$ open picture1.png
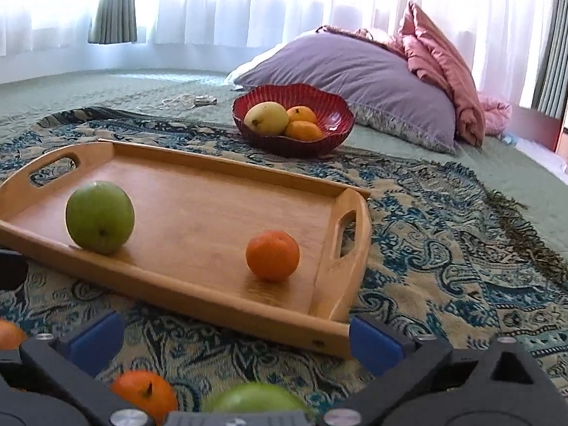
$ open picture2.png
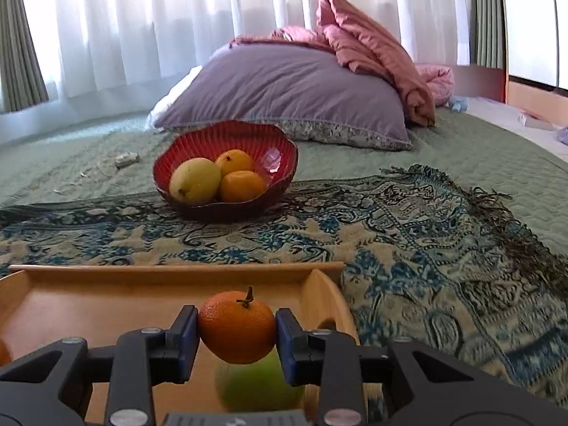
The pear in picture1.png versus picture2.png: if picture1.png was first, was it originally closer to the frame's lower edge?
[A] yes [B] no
B
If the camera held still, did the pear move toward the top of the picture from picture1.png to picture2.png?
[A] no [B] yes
A
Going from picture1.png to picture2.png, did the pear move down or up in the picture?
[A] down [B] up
A
